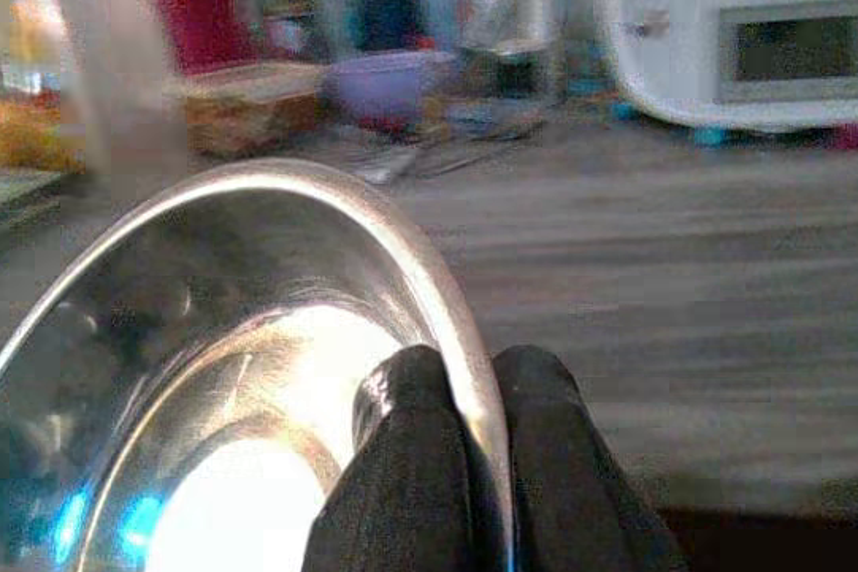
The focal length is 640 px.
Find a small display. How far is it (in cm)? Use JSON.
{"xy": [787, 49], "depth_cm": 48.2}
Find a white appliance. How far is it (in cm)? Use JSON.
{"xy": [712, 49], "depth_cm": 49.9}
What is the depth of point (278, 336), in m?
0.153
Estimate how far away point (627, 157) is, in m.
0.472
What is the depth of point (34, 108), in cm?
59.6
